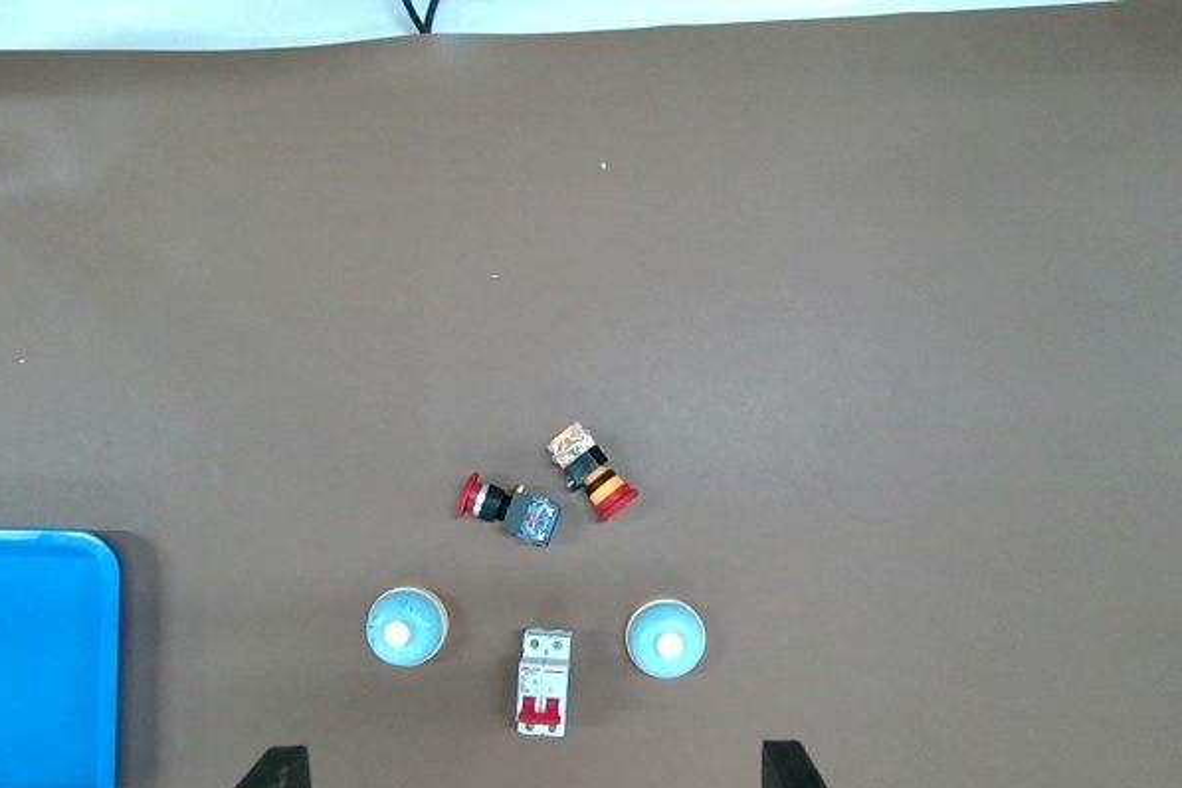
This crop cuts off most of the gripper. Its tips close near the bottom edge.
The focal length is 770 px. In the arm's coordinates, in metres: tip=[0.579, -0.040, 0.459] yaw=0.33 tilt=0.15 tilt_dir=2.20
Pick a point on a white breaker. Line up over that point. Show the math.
White breaker: at (545, 648)
Spot straight below the gripper: (594, 565)
Offset right in the picture ≈ -0.037 m
Offset up in the picture ≈ -0.059 m
Picture right, in the arm's axes = (cos(yaw), sin(yaw)) = (cos(0.33), sin(0.33)) = (0.946, 0.324)
Picture up, in the arm's axes = (-sin(yaw), cos(yaw)) = (-0.324, 0.946)
Move = offset right × picture right + offset up × picture up = -0.037 × (0.946, 0.324) + (-0.059) × (-0.324, 0.946) = (-0.016, -0.068) m
New position = tip + move = (0.579, -0.040) + (-0.016, -0.068) = (0.563, -0.108) m
Distance to move = √((-0.016)² + (-0.068)²) = 0.070 m
Already lined up (within 0.02 m)? 0.070 ≥ 0.02, so no
